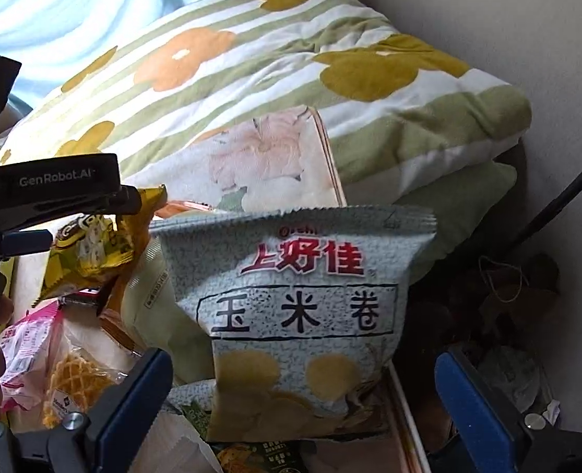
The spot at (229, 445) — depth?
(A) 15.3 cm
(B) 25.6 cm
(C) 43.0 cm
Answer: (A) 15.3 cm
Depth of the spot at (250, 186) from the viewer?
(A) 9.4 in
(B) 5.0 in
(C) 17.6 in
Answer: (A) 9.4 in
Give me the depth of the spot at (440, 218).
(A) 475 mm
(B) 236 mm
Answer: (A) 475 mm
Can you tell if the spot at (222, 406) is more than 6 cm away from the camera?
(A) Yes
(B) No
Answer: (A) Yes
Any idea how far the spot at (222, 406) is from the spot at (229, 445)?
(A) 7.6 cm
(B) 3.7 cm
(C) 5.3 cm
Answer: (A) 7.6 cm
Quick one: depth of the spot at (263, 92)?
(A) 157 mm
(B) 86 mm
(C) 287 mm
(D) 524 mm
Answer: (D) 524 mm
